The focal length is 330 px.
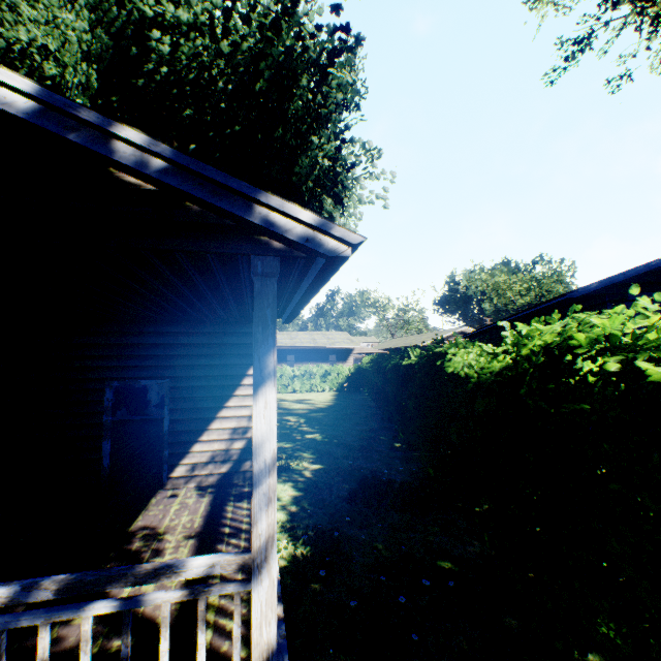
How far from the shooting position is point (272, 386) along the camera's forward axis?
8.96 feet

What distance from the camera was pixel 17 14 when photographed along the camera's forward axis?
1050 cm

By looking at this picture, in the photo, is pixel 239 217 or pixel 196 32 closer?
pixel 239 217

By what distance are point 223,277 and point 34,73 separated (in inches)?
520

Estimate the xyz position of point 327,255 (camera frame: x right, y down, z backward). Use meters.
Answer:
(-0.02, -0.54, -2.39)

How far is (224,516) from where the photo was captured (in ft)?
18.4

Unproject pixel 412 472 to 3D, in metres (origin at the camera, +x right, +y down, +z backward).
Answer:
(1.99, 3.44, -8.00)

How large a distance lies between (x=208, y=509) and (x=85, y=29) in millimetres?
15896

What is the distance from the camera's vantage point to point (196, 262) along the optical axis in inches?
116

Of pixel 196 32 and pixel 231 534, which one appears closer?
pixel 231 534

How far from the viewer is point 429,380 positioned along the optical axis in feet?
22.1

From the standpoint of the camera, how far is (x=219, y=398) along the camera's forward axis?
7.33 meters

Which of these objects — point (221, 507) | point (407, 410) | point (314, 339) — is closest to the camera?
point (221, 507)

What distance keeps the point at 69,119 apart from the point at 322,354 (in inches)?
1492

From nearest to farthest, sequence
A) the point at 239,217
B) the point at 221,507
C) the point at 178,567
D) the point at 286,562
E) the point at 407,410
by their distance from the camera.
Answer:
the point at 239,217, the point at 178,567, the point at 286,562, the point at 221,507, the point at 407,410

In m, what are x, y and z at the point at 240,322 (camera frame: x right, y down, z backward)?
(-2.03, -0.17, -7.43)

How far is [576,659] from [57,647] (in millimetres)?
4632

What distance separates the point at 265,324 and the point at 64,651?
3543 millimetres

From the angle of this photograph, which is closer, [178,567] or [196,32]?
[178,567]

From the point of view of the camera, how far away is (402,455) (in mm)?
9391

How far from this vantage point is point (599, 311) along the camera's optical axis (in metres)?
9.80

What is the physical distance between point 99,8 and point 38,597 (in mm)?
19743

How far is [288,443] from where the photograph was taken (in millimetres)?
11023
